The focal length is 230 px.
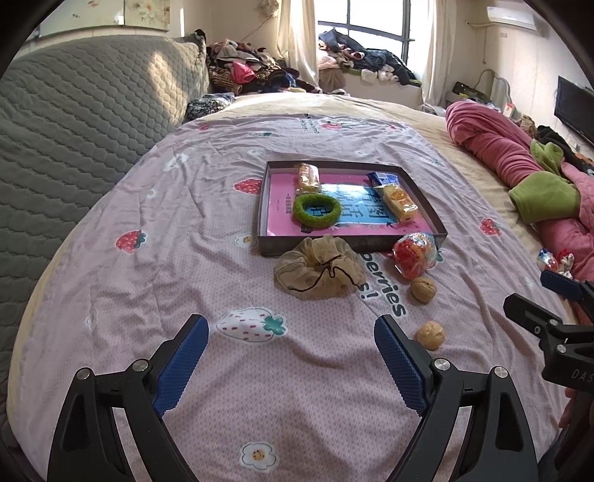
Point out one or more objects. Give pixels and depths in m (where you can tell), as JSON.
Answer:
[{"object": "grey headboard", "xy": [163, 70]}, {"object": "tray", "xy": [352, 241], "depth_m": 0.316}]

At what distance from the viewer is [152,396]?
0.056m

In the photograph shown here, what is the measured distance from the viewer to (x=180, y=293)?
265 mm

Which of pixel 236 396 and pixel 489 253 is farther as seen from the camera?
pixel 489 253

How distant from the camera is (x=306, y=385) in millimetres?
197

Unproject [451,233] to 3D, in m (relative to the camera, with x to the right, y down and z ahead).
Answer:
(0.298, -0.039, 0.358)

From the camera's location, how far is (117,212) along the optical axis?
1.229 ft

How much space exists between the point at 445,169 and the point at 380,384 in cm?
62.6

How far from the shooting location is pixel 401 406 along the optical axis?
17.0 centimetres

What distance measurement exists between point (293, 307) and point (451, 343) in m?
0.202

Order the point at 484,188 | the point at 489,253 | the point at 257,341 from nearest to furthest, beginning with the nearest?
the point at 257,341, the point at 489,253, the point at 484,188

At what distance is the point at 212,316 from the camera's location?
244mm

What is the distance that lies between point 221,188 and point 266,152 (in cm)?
17.7

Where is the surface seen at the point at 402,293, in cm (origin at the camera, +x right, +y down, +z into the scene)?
(14.2, 5.1, 27.2)

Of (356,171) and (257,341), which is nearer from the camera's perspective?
(257,341)

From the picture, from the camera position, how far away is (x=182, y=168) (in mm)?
499

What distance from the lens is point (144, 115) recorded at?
2.076 ft

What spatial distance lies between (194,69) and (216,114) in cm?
48.4
